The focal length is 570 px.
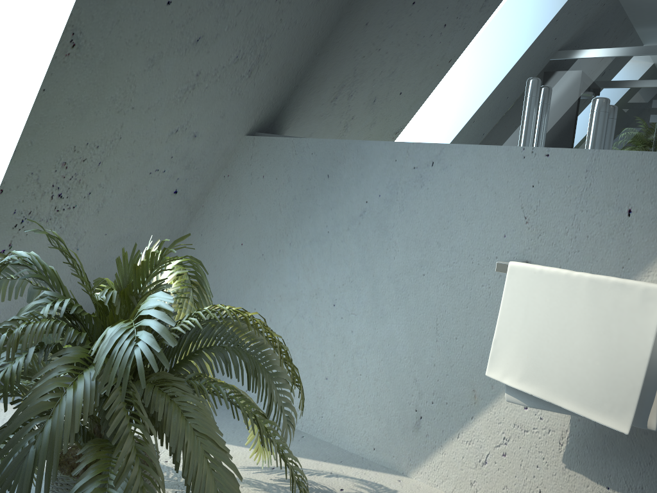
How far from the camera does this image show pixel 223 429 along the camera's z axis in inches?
92.8

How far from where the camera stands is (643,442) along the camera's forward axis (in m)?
1.65

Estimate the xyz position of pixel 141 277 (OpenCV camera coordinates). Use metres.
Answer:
(-0.45, 0.08, 1.38)

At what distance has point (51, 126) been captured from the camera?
1918 mm

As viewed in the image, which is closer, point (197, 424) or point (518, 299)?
point (197, 424)

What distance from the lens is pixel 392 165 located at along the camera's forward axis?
2.12m

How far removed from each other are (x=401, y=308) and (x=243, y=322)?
79cm

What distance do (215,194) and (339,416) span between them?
1165 mm

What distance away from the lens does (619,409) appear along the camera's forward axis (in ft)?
4.92

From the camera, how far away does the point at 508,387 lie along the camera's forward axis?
1709mm

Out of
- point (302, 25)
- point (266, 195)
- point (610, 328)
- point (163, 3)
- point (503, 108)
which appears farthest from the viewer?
point (266, 195)

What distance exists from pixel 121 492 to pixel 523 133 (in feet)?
5.06

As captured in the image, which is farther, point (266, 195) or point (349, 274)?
point (266, 195)

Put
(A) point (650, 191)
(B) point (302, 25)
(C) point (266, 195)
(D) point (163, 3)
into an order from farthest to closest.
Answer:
(C) point (266, 195), (B) point (302, 25), (D) point (163, 3), (A) point (650, 191)

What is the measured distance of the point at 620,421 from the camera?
1.50 m

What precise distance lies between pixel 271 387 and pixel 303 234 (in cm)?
92

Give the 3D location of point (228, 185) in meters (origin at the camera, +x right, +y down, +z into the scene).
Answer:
(-0.46, -0.28, 2.63)

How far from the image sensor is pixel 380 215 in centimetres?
215

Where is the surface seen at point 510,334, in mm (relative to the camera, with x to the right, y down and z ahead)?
(533, 256, 1666)

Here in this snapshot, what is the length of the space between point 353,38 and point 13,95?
4.22ft

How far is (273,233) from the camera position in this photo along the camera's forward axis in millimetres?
2478

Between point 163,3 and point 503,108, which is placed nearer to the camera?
point 163,3

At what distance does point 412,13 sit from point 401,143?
525 mm
